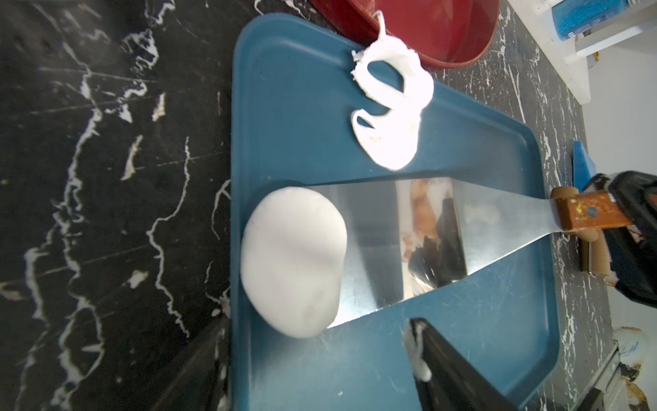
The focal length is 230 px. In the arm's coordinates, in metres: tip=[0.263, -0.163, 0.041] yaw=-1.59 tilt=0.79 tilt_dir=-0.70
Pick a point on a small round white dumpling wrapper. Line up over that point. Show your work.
Small round white dumpling wrapper: at (295, 232)
Where the gripper would land: (305, 319)
Error right in the picture ≈ -0.003 m
Error up in the picture ≈ 0.038 m
Picture right, in the arm's axes = (cos(yaw), sin(yaw)) = (cos(-1.59), sin(-1.59)) = (-0.019, -1.000)
Picture up, in the arm's axes = (-sin(yaw), cos(yaw)) = (1.000, -0.019)
Move = error right * picture right + error up * picture up = -0.003 * (-0.019, -1.000) + 0.038 * (1.000, -0.019) = (0.038, 0.002) m
New position = tip + move = (0.263, -0.163) + (0.038, 0.002) = (0.301, -0.161) m
Length of the move = sqrt(0.038^2 + 0.002^2) = 0.038 m
Lined up before moving (within 0.02 m)? 0.038 >= 0.02, so no
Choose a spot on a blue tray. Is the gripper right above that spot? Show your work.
Blue tray: at (297, 95)
Where the gripper would land: (305, 319)
Error right in the picture ≈ 0.002 m
Error up in the picture ≈ 0.112 m
Picture right, in the arm's axes = (cos(yaw), sin(yaw)) = (cos(-1.59), sin(-1.59)) = (-0.019, -1.000)
Picture up, in the arm's axes = (-sin(yaw), cos(yaw)) = (1.000, -0.019)
Move = error right * picture right + error up * picture up = 0.002 * (-0.019, -1.000) + 0.112 * (1.000, -0.019) = (0.112, -0.004) m
New position = tip + move = (0.263, -0.163) + (0.112, -0.004) = (0.375, -0.167) m
Length of the move = sqrt(0.112^2 + (-0.004)^2) = 0.112 m
Lined up (within 0.02 m)? 0.112 >= 0.02, so no
